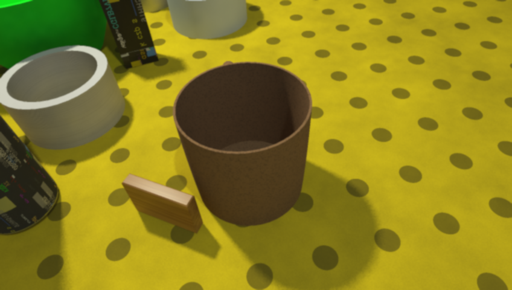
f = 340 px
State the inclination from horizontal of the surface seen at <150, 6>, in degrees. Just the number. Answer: 87
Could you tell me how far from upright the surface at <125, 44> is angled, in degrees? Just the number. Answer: 0
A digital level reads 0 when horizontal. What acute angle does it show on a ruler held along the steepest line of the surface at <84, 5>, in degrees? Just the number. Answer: 72
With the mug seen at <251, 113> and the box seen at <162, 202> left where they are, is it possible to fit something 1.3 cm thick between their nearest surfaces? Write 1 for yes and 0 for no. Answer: 0
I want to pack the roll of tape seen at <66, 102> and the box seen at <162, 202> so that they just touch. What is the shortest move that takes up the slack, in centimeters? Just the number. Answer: 9.2
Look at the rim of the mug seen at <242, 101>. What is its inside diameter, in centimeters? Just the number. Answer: 8.3
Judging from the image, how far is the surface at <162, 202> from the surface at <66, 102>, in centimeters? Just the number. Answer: 12.6
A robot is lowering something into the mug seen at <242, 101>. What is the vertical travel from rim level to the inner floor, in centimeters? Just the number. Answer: 7.8
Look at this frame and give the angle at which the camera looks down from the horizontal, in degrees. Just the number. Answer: 47
